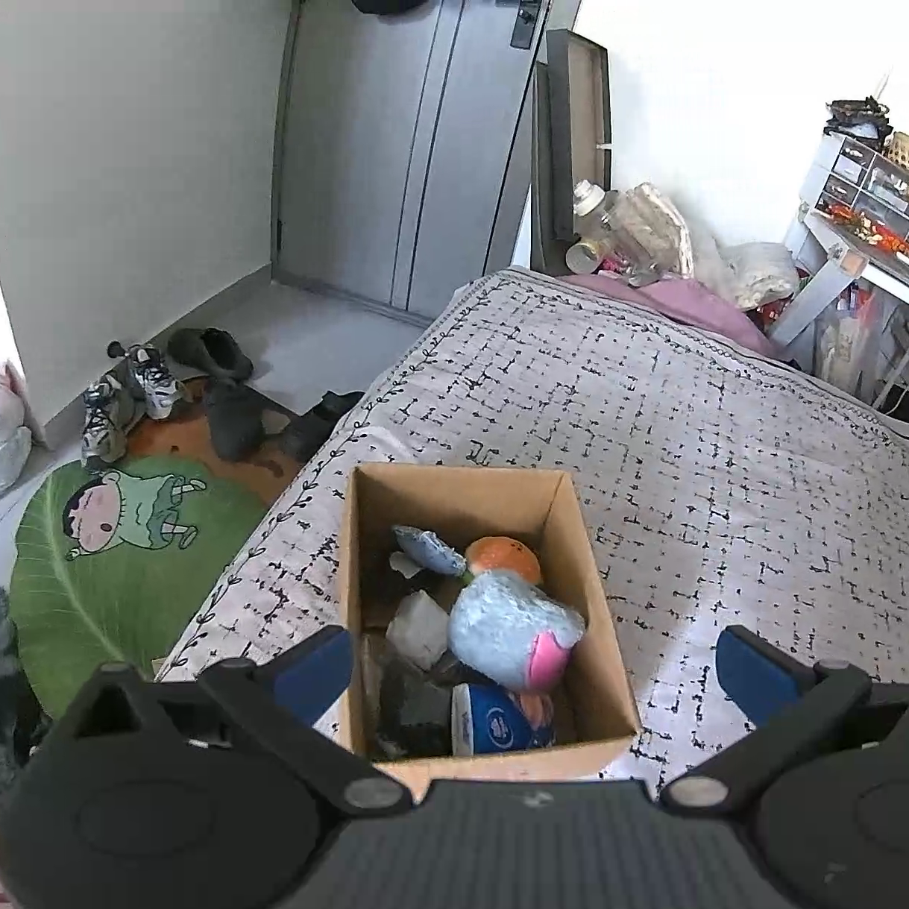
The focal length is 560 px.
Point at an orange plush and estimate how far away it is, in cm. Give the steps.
Position in the image: (486, 553)
Opposite edges: (466, 551), (539, 564)
Size in pixels = √((539 − 466)² + (564 − 551)²) = 74 px
Real size ≈ 5.5 cm
Depth = focal length × real size ÷ size in pixels = 560 × 5.5 ÷ 74 = 41.6 cm
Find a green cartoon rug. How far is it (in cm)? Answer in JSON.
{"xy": [121, 553], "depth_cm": 82.6}
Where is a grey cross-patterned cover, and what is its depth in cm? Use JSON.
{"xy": [743, 493], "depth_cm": 58.0}
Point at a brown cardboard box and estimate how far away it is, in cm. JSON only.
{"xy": [532, 506], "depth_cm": 42.2}
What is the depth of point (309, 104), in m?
1.17
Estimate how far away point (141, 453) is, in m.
0.98
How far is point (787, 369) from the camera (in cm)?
80.8
